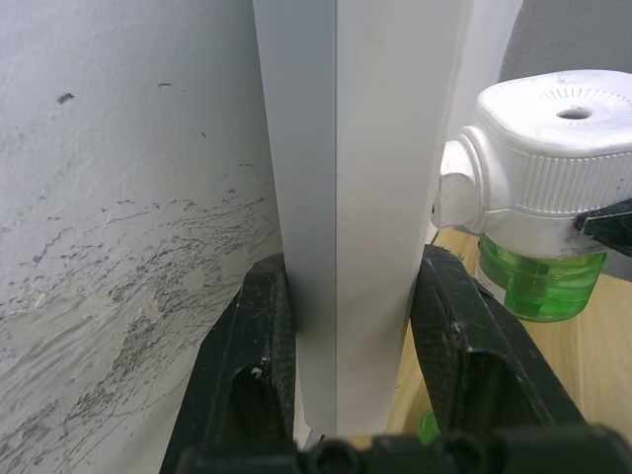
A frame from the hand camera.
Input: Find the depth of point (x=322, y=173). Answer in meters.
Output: Approx. 0.066 meters
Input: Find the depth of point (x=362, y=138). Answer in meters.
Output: Approx. 0.062 meters
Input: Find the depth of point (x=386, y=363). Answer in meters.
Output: Approx. 0.097 meters
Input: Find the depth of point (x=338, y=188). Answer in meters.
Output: Approx. 0.066 meters
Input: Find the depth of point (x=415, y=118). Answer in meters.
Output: Approx. 0.062 meters
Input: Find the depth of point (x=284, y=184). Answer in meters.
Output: Approx. 0.071 meters
